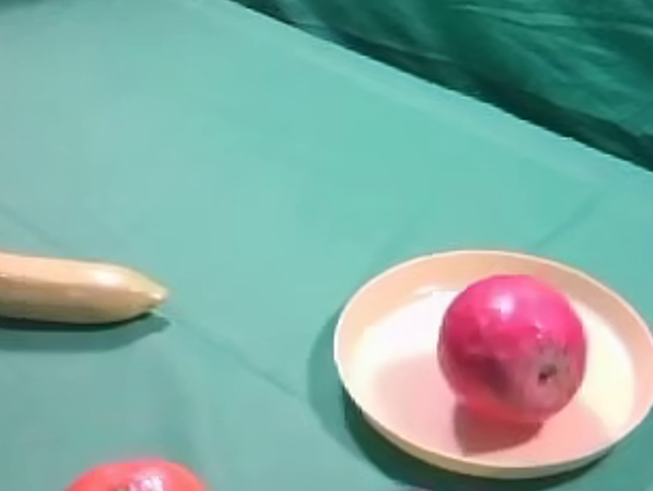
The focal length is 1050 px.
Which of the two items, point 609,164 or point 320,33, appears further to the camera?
point 320,33

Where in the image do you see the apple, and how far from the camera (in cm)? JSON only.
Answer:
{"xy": [512, 350], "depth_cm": 51.9}

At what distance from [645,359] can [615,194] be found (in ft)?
0.667

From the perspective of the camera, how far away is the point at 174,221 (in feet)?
2.402

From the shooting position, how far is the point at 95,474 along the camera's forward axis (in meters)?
0.473

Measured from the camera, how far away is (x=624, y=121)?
82.6 centimetres

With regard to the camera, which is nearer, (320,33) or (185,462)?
(185,462)

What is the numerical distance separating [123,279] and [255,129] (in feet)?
0.797

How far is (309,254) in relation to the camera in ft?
2.303

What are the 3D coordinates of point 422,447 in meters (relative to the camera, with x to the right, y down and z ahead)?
(0.049, 0.102, 0.532)

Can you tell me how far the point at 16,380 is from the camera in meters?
0.603

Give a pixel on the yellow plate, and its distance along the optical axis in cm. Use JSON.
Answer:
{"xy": [386, 378], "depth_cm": 59.6}

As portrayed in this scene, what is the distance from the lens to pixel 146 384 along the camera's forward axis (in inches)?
23.59

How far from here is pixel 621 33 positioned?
79.6 cm

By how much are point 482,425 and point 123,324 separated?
22.5 cm

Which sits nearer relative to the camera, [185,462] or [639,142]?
[185,462]

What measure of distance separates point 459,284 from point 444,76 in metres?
0.326

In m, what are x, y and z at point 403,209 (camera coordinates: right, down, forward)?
(0.055, -0.026, 0.747)

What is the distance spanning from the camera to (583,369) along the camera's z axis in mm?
552
